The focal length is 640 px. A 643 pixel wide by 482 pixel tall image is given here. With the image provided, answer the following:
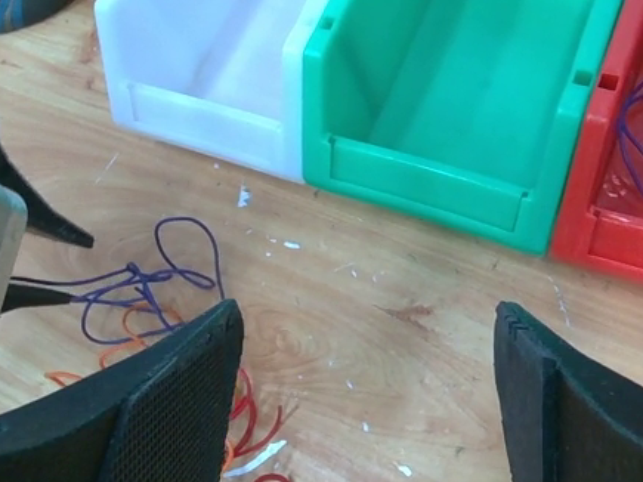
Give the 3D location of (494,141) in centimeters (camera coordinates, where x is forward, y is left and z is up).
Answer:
(31.9, -9.0, 5.1)

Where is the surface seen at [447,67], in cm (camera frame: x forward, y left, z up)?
(34.1, -6.9, 9.5)

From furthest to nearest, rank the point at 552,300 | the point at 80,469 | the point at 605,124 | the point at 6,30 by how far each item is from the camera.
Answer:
the point at 6,30
the point at 552,300
the point at 605,124
the point at 80,469

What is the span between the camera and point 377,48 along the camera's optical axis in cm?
31.5

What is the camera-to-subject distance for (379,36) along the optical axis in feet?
1.029

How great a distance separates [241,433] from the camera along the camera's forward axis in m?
0.311

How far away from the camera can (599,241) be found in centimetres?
25.0

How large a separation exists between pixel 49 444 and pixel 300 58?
0.759ft

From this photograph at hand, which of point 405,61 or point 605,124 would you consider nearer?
point 605,124

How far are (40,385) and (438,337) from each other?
8.43 inches

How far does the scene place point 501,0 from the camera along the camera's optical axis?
34.5 centimetres

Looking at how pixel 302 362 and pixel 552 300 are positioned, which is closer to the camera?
pixel 552 300

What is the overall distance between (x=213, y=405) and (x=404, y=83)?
0.839 feet

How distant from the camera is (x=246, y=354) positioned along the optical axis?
0.325m

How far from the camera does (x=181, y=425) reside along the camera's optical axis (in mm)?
109

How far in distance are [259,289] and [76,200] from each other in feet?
0.441

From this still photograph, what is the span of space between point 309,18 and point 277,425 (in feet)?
0.616

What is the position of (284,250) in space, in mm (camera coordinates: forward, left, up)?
(337, 18, -5)

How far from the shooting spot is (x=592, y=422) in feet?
0.250

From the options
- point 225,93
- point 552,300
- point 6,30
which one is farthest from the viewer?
point 6,30

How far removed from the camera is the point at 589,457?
0.249ft

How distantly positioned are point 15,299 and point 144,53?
154 mm

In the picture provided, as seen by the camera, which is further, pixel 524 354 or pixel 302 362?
pixel 302 362
